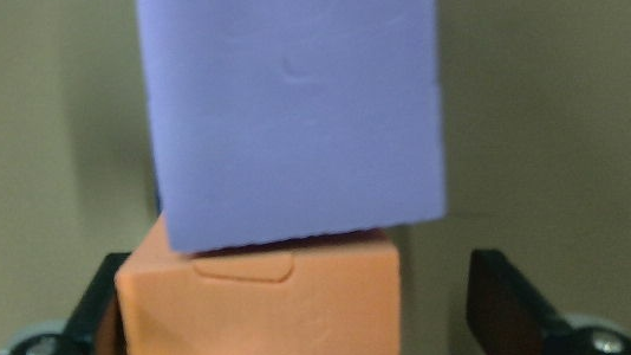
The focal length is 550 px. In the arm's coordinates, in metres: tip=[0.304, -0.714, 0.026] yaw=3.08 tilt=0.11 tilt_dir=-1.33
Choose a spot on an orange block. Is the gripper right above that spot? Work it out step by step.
Orange block: pixel (265, 334)
Spot straight below the gripper: (302, 265)
Gap right in the image: about -0.008 m
Gap up in the image: about 0.000 m
Image right, in the arm's axes = (cos(yaw), sin(yaw)) = (cos(3.08), sin(3.08)) = (-0.998, 0.062)
Image up, in the arm's axes = (-sin(yaw), cos(yaw)) = (-0.062, -0.998)
Move = gap right * image right + gap up * image up = -0.008 * (-0.998, 0.062) + 0.000 * (-0.062, -0.998) = (0.008, 0.000) m
Target = tip + move = (0.304, -0.714) + (0.008, 0.000) = (0.312, -0.714) m
Length of the move = sqrt(0.008^2 + 0.000^2) = 0.008 m
Lined up (within 0.02 m)? 0.008 < 0.02, so yes
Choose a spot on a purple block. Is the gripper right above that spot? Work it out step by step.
Purple block: pixel (288, 79)
Spot straight below the gripper: (302, 265)
Gap right in the image: about -0.002 m
Gap up in the image: about 0.054 m
Image right, in the arm's axes = (cos(yaw), sin(yaw)) = (cos(3.08), sin(3.08)) = (-0.998, 0.062)
Image up, in the arm's axes = (-sin(yaw), cos(yaw)) = (-0.062, -0.998)
Move = gap right * image right + gap up * image up = -0.002 * (-0.998, 0.062) + 0.054 * (-0.062, -0.998) = (-0.001, -0.054) m
Target = tip + move = (0.304, -0.714) + (-0.001, -0.054) = (0.303, -0.768) m
Length of the move = sqrt((-0.001)^2 + (-0.054)^2) = 0.054 m
Lined up (within 0.02 m)? 0.054 >= 0.02, so no
